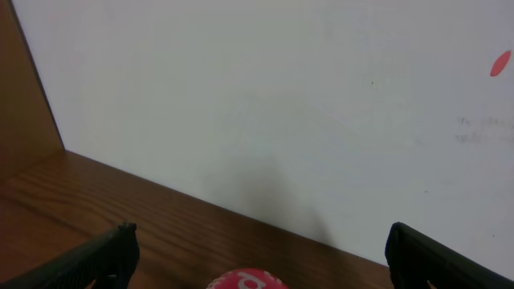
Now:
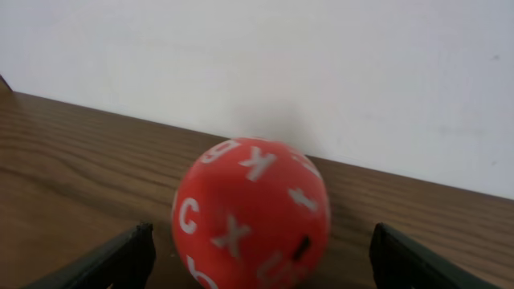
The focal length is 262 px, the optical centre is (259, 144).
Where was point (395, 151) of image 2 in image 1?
[366, 241]
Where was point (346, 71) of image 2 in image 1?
[333, 184]
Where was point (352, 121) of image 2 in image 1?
[336, 216]
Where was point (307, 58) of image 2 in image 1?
[307, 172]
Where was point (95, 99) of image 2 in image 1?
[135, 168]
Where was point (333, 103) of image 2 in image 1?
[323, 202]
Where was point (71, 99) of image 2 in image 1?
[114, 163]
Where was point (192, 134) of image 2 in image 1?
[211, 207]
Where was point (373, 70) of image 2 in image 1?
[351, 186]
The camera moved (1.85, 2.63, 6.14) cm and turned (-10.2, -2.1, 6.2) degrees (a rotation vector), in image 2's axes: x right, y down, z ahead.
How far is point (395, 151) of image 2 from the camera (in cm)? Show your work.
Same point in image 1: (366, 241)
Lens distortion: small
Corrected for the turn = (366, 241) rotated by (10.2, 2.1, -6.2) degrees = (380, 180)
Parallax in y = 180 - 151 = 29 px
Pixels from centre = 180 - 144 = 36 px
Depth = (focal length * move down - pixels from centre * move ahead) / parallax = (262 * 2.63 - 36 * 6.14) / 29 = (689.06 - 221.04) / 29 = 468.02 / 29 = 16.1 cm
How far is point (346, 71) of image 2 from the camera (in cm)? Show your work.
Same point in image 1: (333, 184)
Lens distortion: small
Corrected for the turn = (333, 184) rotated by (10.2, 2.1, -6.2) degrees = (344, 129)
Parallax in y = 129 - 71 = 58 px
Pixels from centre = 129 - 144 = -15 px
Depth = (focal length * move down - pixels from centre * move ahead) / parallax = (262 * 2.63 - (-15) * 6.14) / 58 = (689.06 - (-92.1)) / 58 = 781.16 / 58 = 13.5 cm
